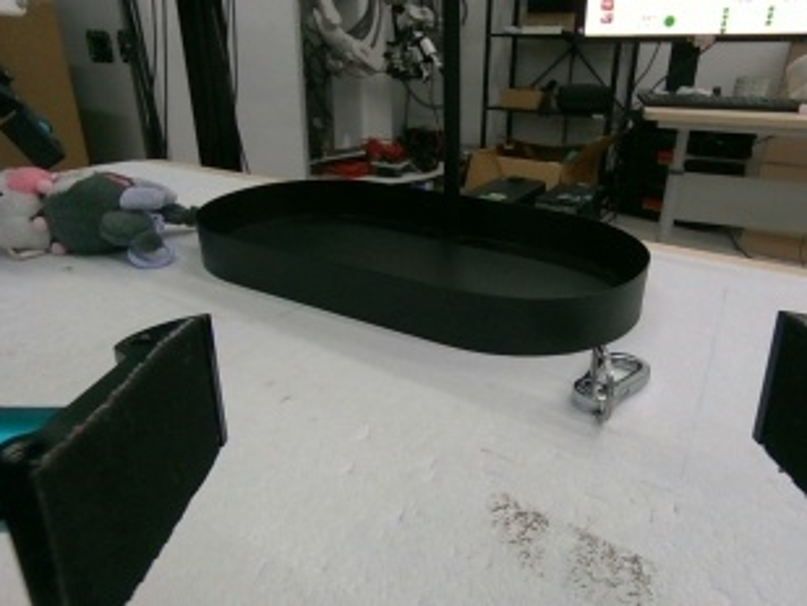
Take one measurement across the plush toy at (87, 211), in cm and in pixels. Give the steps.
True size ≈ 5.1 cm
Opposite edges: (85, 251), (90, 172)
Apparent size = √((90 - 85)² + (251 - 172)²) = 79 px
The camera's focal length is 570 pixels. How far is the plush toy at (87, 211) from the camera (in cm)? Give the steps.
Distance = focal length · true size / apparent size = 570 · 5.1 / 79 = 36.8 cm
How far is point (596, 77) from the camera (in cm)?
309.6
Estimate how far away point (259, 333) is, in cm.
28.2
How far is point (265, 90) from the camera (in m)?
2.292
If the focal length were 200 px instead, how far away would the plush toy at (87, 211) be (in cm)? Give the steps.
Distance = focal length · true size / apparent size = 200 · 5.1 / 79 = 12.9 cm
